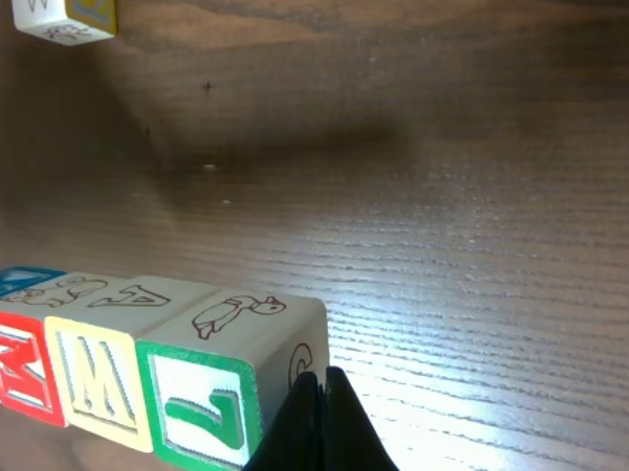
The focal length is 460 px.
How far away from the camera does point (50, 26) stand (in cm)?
20.0

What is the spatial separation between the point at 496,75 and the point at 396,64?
0.037 m

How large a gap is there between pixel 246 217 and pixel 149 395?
116mm

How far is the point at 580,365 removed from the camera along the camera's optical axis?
0.551ft

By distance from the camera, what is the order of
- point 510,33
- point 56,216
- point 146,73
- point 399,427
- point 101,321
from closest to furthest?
point 101,321, point 510,33, point 399,427, point 146,73, point 56,216

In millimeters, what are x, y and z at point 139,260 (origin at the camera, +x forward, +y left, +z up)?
(230, 88, -13)

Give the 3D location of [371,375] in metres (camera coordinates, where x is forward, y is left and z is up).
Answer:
(0.195, -0.024, -0.059)

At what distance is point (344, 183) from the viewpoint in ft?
0.624

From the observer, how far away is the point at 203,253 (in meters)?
0.216

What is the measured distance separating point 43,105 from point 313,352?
0.218m

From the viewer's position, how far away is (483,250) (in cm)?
17.5

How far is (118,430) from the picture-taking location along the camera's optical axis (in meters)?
0.106

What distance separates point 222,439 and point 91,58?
0.207 meters

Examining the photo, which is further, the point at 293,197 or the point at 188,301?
the point at 293,197

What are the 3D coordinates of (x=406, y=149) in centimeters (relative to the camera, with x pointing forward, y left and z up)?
(18.0, -3.6, 3.3)

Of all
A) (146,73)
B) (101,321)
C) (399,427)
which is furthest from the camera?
(146,73)

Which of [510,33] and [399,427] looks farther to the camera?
[399,427]

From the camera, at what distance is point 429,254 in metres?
0.182

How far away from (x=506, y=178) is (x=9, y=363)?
0.555 ft

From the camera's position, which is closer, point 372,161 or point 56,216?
point 372,161

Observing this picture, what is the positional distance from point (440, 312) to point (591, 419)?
0.214ft

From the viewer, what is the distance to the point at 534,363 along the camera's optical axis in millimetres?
173

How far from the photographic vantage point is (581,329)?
0.167 metres
